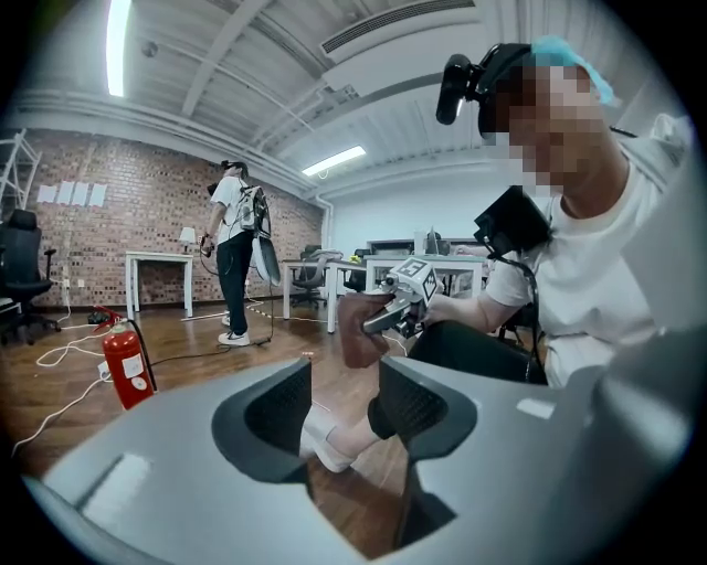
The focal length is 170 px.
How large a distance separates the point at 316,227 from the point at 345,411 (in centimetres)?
381.2

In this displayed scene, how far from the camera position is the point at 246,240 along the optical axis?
3.781 ft

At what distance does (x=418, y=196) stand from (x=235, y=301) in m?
3.30

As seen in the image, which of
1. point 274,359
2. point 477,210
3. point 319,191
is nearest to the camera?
point 274,359

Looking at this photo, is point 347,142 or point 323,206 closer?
point 347,142

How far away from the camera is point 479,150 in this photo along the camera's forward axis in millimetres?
2027

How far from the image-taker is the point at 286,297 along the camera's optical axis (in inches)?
69.42

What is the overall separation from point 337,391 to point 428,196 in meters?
3.32

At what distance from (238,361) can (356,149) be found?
8.479 ft

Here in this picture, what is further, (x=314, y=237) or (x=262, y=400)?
(x=314, y=237)

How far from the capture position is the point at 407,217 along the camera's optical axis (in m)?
3.02

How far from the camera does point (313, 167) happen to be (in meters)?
2.27

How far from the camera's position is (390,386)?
0.280ft

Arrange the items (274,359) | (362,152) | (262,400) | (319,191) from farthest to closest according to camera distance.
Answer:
(319,191) > (362,152) > (274,359) > (262,400)

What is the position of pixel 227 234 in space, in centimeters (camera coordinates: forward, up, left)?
(105.4, 35.2, 94.2)

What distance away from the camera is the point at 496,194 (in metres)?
2.23

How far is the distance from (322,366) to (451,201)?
3249 mm

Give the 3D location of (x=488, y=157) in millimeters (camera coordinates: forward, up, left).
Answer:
(1973, 2125, -2319)

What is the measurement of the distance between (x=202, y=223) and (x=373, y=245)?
3.04m

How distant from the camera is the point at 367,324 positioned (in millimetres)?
267

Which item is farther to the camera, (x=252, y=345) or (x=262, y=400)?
(x=252, y=345)

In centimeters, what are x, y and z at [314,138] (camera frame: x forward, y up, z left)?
(211.2, 224.9, 60.5)

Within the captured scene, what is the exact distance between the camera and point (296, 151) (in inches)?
93.17
